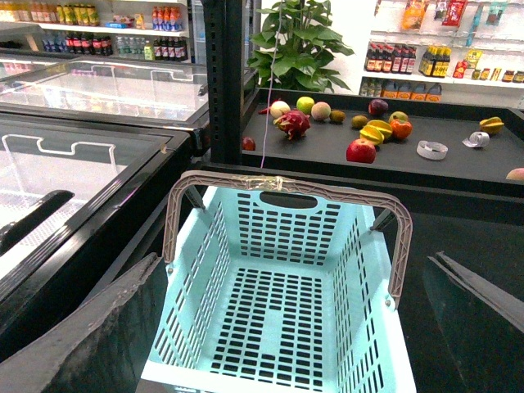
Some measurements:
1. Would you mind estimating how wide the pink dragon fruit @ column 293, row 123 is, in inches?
around 4.1 in
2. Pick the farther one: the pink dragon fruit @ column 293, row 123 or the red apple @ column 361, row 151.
the pink dragon fruit
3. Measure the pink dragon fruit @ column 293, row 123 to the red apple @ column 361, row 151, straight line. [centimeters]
around 30.0 cm
